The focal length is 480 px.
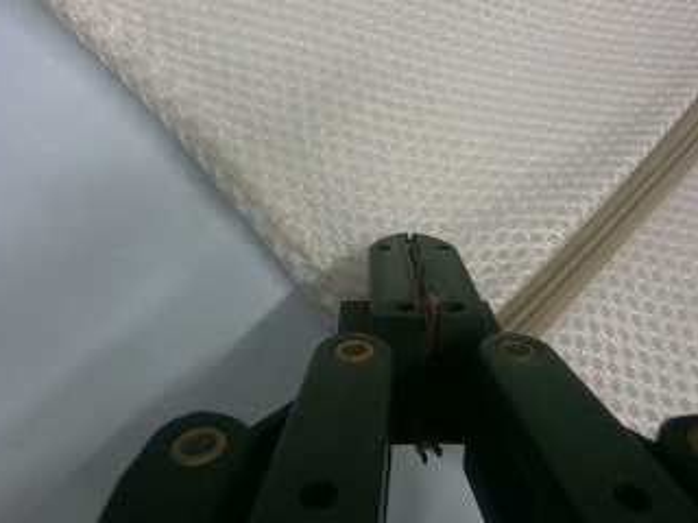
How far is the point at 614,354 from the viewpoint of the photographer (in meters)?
0.116

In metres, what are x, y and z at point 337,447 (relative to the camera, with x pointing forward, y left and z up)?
(0.052, 0.001, -0.021)

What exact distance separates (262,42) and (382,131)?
38 millimetres

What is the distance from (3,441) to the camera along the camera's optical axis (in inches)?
3.59

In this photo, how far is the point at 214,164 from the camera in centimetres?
11.0

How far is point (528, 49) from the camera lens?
13.8cm

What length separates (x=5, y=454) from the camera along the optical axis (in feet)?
0.298

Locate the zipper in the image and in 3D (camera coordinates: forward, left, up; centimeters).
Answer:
(666, 140), at (13.7, -9.5, 3.6)

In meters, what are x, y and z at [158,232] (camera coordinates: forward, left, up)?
(0.107, 0.042, 0.007)

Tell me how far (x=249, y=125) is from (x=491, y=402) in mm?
84

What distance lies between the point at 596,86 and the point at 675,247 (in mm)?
53

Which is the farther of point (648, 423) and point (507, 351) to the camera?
point (648, 423)

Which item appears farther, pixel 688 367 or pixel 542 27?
pixel 542 27

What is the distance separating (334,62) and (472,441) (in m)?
0.097

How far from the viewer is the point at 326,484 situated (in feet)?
0.159

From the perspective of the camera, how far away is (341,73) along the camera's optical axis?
12.3 cm

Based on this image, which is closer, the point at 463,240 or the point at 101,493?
the point at 101,493

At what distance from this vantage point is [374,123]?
12.1 cm
